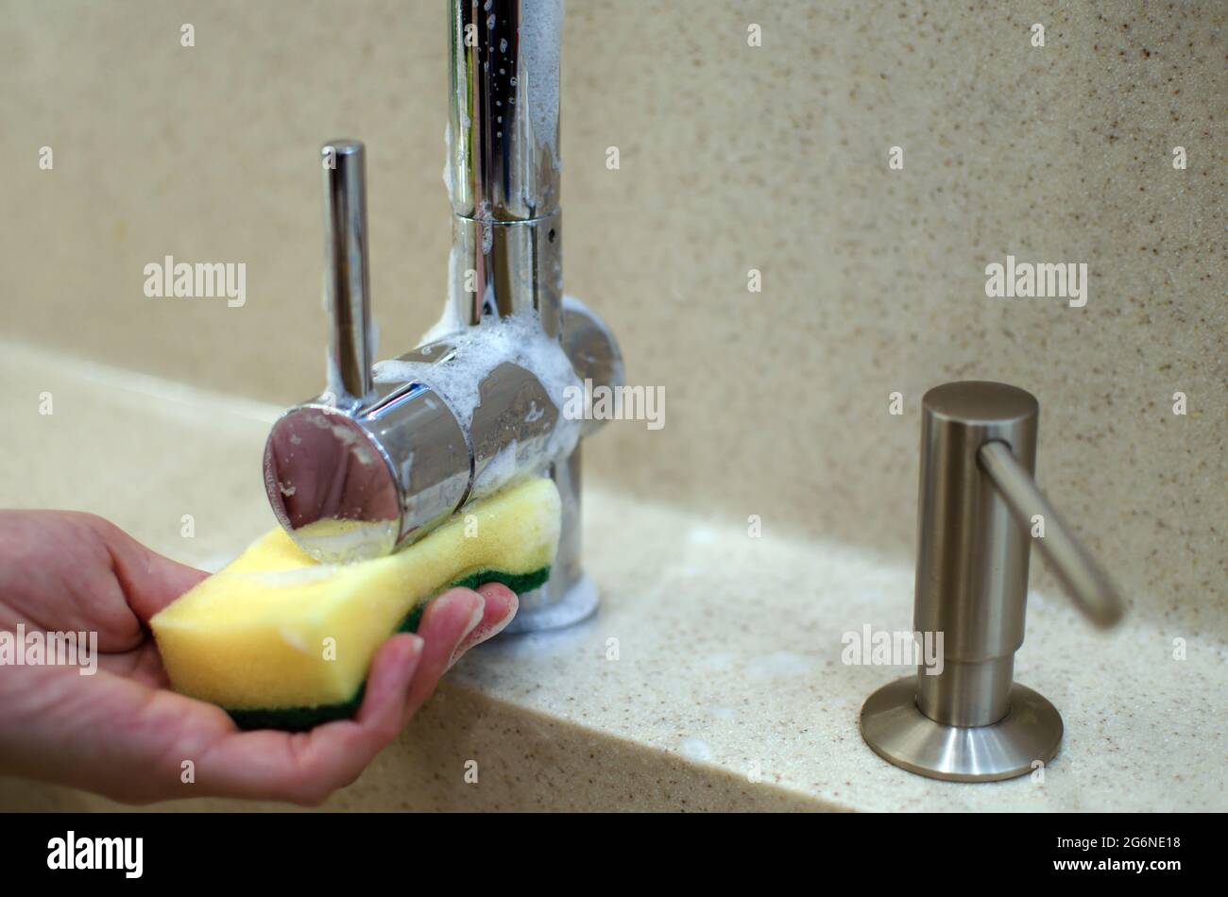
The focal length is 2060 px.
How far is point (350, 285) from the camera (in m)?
0.461
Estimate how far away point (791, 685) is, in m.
0.558
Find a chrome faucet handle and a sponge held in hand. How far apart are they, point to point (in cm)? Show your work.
Chrome faucet handle: at (356, 420), depth ≈ 47.1 cm
Sponge held in hand: at (338, 611), depth ≈ 47.4 cm
Gap across the image ≈ 4.4 cm
Depth gap = 47.4 - 47.1 = 0.3 cm
Distance = √(gap across the image² + depth gap²) = √(4.4² + 0.3²) = 4.4 cm
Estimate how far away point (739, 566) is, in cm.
62.6
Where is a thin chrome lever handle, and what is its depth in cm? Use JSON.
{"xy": [347, 270], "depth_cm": 45.9}
